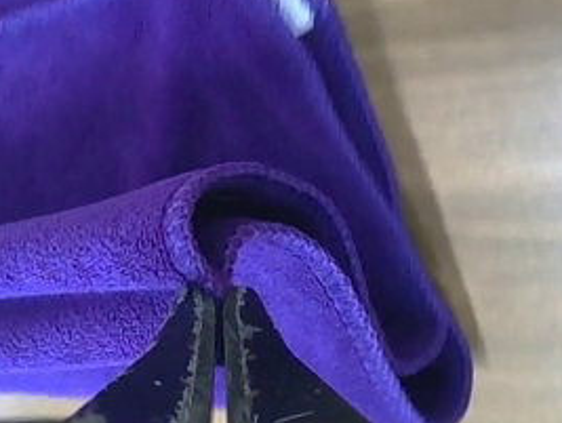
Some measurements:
distance from camera to the surface at (428, 57) - 19.6 centimetres.
true distance the surface at (194, 30) to the surface at (447, 34) - 6.7 centimetres.
Euclidean the surface at (299, 19)–the surface at (424, 51) - 3.1 centimetres.
the surface at (472, 367)-the surface at (424, 51) closer to camera - The surface at (424, 51).
the surface at (299, 19) distance from lens - 19.8 centimetres.
the surface at (219, 106) distance to camera - 21.9 centimetres.
